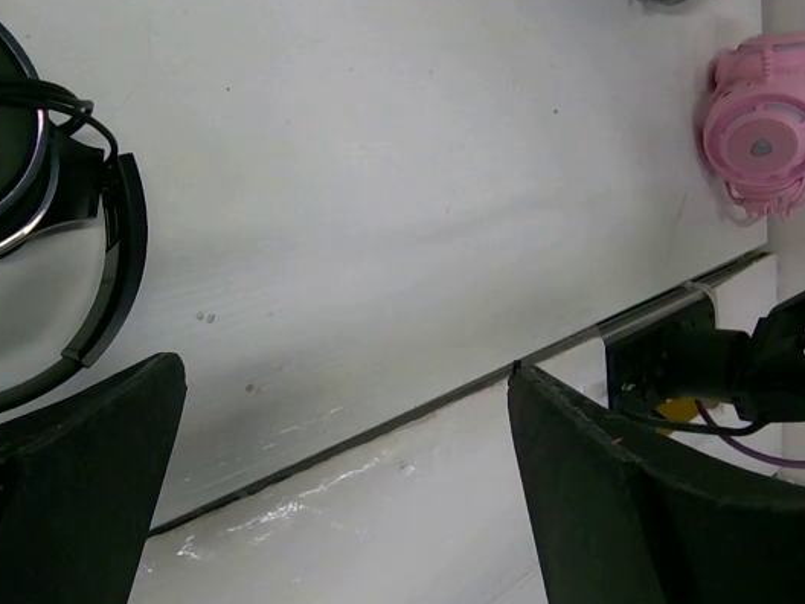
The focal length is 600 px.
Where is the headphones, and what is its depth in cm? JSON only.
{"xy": [772, 127], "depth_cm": 51.3}
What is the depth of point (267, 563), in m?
0.291
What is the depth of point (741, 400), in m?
0.462
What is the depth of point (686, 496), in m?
0.067
